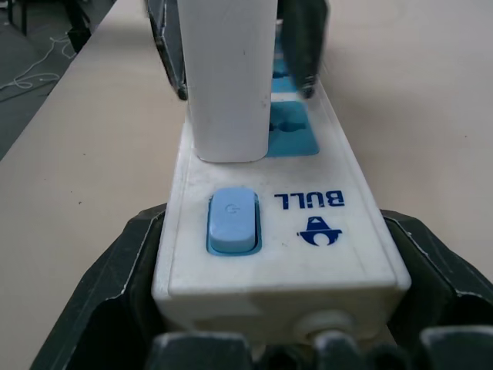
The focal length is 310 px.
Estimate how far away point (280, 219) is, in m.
0.074
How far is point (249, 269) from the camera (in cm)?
6.5
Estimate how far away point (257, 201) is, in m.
0.077
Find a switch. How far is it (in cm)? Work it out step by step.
Position in the image: (232, 230)
Opposite edges: (209, 220), (255, 220)
Apparent size = 255 - 209 = 46 px
Real size ~ 1.1 cm
Distance from the camera = focal length * real size / apparent size = 310 * 1.1 / 46 = 7.4 cm
